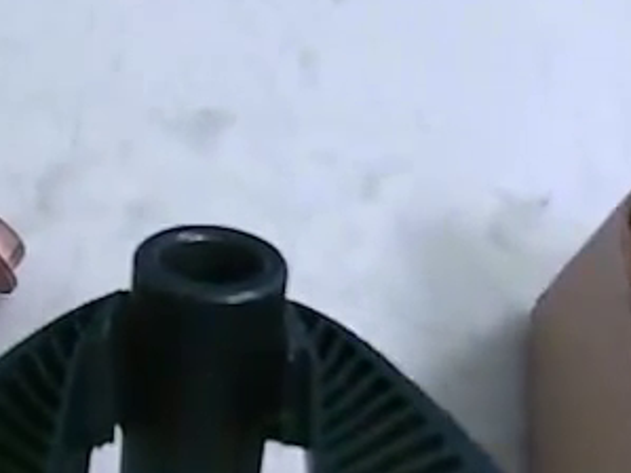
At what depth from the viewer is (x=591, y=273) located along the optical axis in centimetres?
19.8

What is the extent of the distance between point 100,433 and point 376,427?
0.035 m

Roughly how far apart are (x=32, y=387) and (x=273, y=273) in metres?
0.033

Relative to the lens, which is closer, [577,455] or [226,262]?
[226,262]

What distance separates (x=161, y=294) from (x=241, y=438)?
0.023m

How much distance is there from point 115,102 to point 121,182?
0.078ft

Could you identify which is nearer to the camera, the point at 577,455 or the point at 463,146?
the point at 577,455

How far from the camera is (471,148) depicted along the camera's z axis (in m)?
0.254

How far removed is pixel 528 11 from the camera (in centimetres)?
28.7

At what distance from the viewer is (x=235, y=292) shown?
0.117m

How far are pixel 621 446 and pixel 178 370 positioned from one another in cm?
8.6

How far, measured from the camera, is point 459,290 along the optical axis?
230 mm

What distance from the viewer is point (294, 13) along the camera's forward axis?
0.265 metres

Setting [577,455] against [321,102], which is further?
[321,102]

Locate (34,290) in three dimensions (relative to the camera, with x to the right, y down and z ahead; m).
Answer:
(-0.061, 0.012, 0.205)

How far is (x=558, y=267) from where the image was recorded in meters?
0.240

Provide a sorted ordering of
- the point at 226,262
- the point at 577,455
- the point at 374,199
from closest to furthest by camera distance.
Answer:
the point at 226,262, the point at 577,455, the point at 374,199

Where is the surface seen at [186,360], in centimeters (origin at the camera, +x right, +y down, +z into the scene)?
(-1.6, 1.5, 11.8)

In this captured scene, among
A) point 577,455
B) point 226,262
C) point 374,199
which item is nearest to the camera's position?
point 226,262

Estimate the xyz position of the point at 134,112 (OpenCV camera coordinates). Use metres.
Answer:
(-0.046, -0.031, 0.235)

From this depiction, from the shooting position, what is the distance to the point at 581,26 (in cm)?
28.9

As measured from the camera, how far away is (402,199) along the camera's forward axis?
0.240 metres

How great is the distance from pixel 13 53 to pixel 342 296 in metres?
0.104
